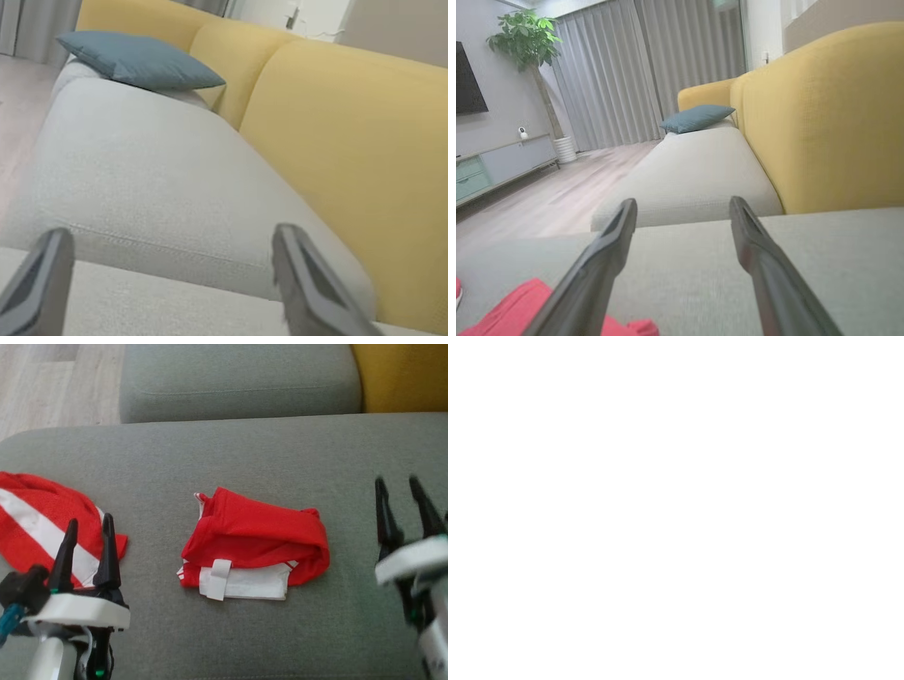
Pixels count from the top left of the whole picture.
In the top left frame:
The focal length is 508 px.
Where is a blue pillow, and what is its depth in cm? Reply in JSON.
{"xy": [138, 60], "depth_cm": 172.5}
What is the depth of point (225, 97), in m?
1.912
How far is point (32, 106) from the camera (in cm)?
244.2
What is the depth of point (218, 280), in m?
0.680
